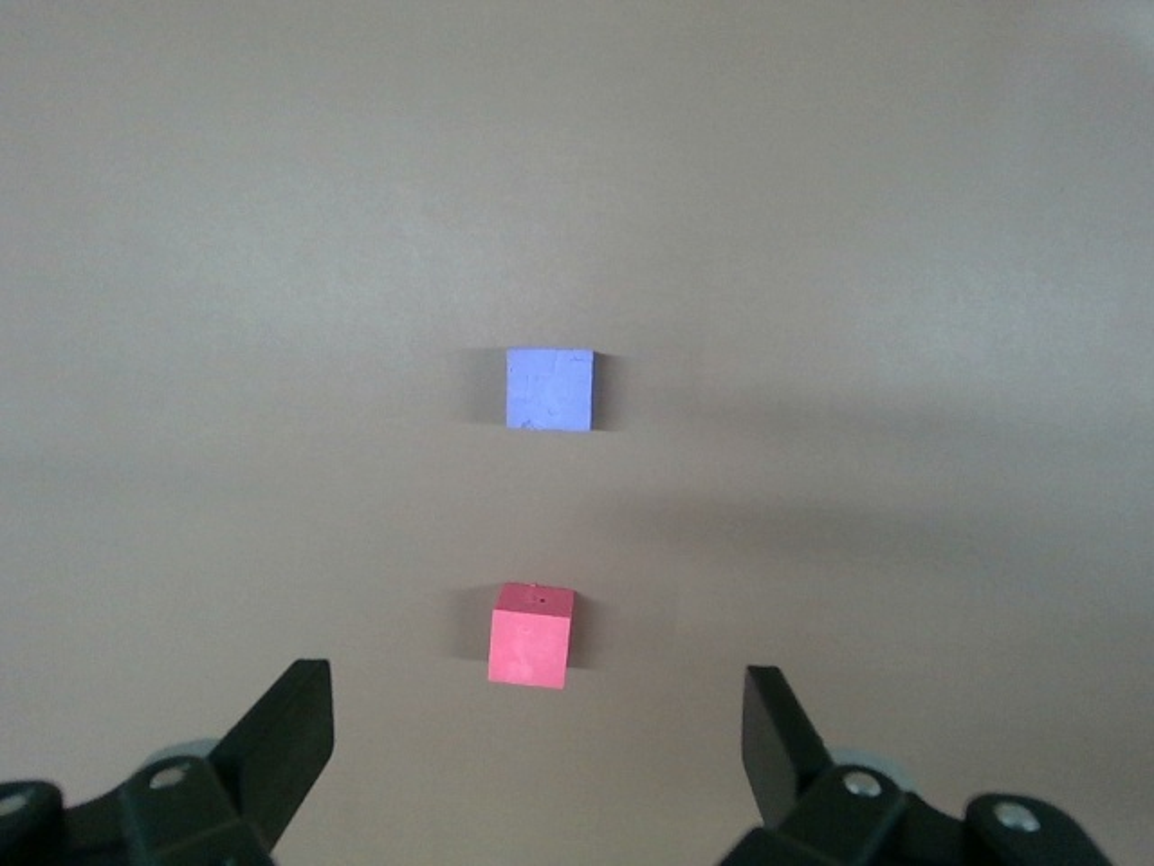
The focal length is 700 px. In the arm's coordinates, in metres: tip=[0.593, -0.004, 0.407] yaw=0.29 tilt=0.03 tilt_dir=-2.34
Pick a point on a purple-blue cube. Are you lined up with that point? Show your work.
Purple-blue cube: at (550, 386)
Spot straight below the gripper: (582, 465)
Offset right in the image ≈ -0.020 m
Offset up in the image ≈ 0.066 m
Image right, in the arm's axes = (cos(yaw), sin(yaw)) = (cos(0.29), sin(0.29)) = (0.958, 0.286)
Image up, in the arm's axes = (-sin(yaw), cos(yaw)) = (-0.286, 0.958)
Move = offset right * image right + offset up * image up = -0.020 * (0.958, 0.286) + 0.066 * (-0.286, 0.958) = (-0.038, 0.058) m
Target = tip + move = (0.593, -0.004) + (-0.038, 0.058) = (0.555, 0.054) m
Distance to move = sqrt((-0.038)^2 + 0.058^2) = 0.069 m
Lined up (within 0.02 m)? 0.069 >= 0.02, so no
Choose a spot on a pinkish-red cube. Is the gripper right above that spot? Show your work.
Pinkish-red cube: at (531, 639)
Spot straight below the gripper: (582, 465)
Offset right in the image ≈ -0.041 m
Offset up in the image ≈ -0.127 m
Image right, in the arm's axes = (cos(yaw), sin(yaw)) = (cos(0.29), sin(0.29)) = (0.958, 0.286)
Image up, in the arm's axes = (-sin(yaw), cos(yaw)) = (-0.286, 0.958)
Move = offset right * image right + offset up * image up = -0.041 * (0.958, 0.286) + (-0.127) * (-0.286, 0.958) = (-0.003, -0.133) m
Target = tip + move = (0.593, -0.004) + (-0.003, -0.133) = (0.590, -0.137) m
Distance to move = sqrt((-0.003)^2 + (-0.133)^2) = 0.133 m
Lined up (within 0.02 m)? 0.133 >= 0.02, so no
